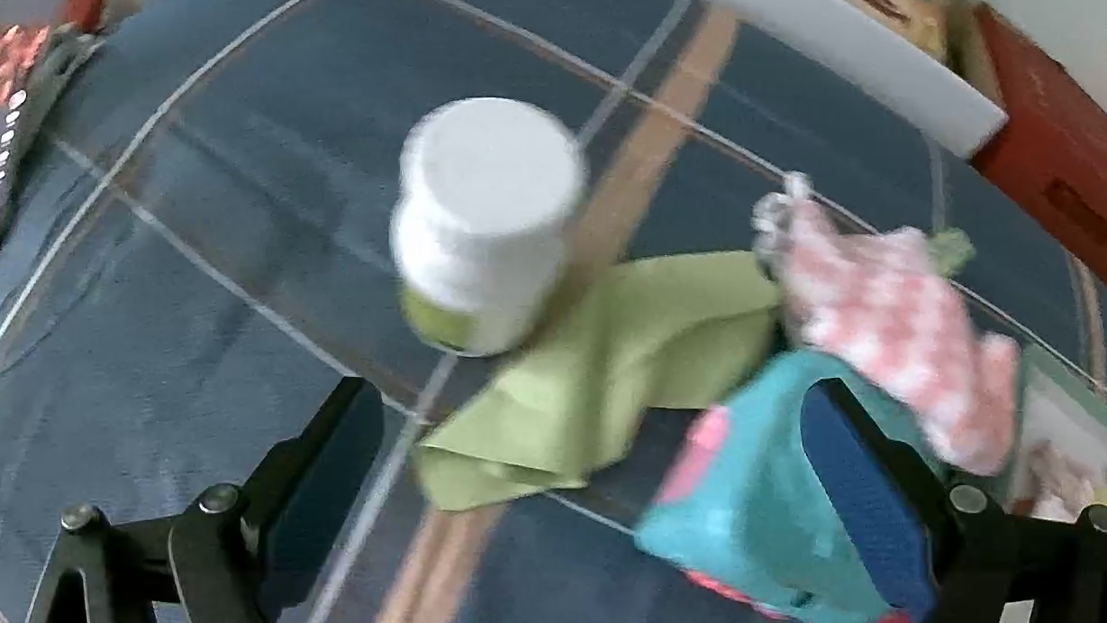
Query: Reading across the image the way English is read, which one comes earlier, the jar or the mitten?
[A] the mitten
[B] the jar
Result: B
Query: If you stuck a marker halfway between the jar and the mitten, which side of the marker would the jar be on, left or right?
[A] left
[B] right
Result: A
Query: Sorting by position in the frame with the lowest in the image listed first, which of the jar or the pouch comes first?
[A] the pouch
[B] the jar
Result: A
